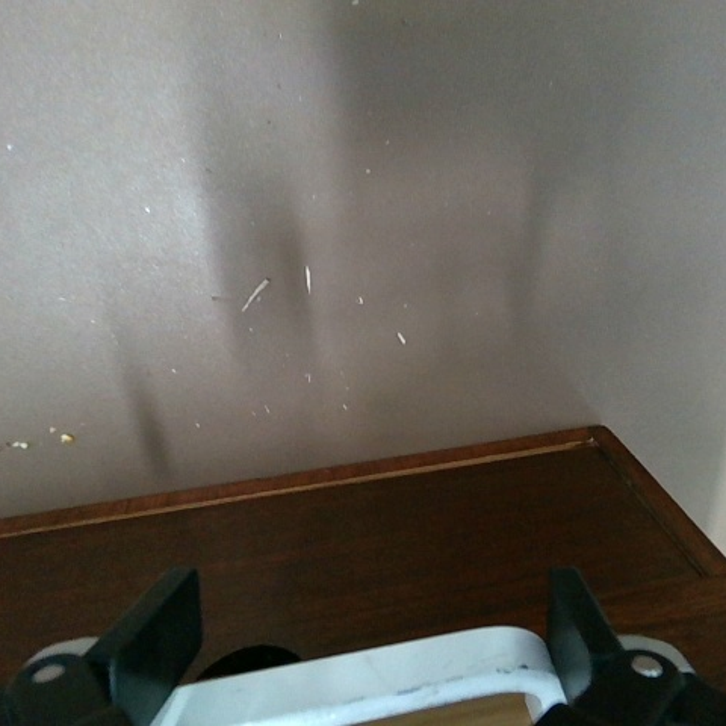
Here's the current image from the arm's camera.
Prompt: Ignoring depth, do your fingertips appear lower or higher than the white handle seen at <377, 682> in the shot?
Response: higher

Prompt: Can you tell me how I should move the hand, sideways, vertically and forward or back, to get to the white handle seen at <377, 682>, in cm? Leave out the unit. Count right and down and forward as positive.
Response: (0.3, 0.7, -3.1)

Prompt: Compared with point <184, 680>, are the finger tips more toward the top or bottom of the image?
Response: top

